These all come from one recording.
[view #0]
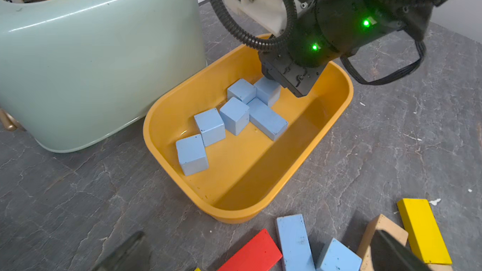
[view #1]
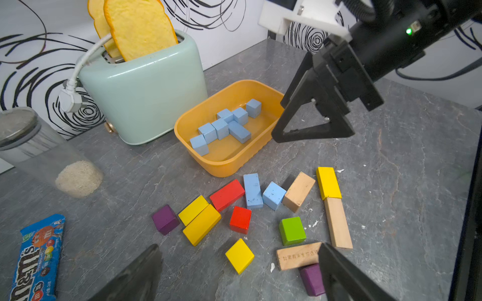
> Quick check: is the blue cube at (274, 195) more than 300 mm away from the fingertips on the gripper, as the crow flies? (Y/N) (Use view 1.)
N
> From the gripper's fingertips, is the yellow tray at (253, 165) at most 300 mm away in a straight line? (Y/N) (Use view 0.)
Y
